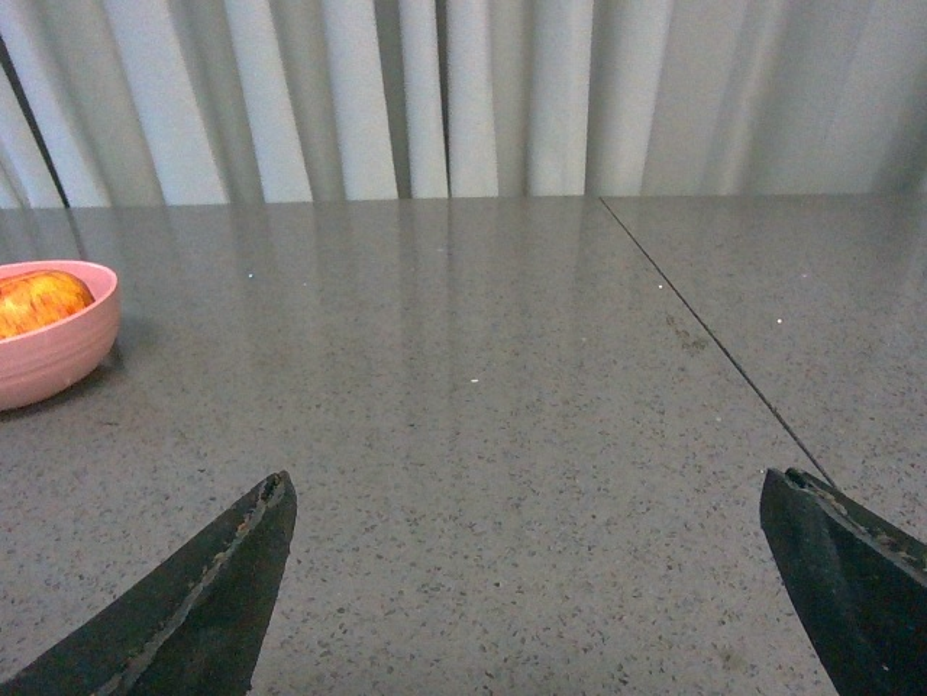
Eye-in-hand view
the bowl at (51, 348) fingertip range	32.1 cm
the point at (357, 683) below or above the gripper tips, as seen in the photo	below
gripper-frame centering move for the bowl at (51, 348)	left: 23.7 cm, down: 8.5 cm
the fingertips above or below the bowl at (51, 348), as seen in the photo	below
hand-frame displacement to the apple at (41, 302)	left: 26.3 cm, down: 7.5 cm, forward: 23.7 cm
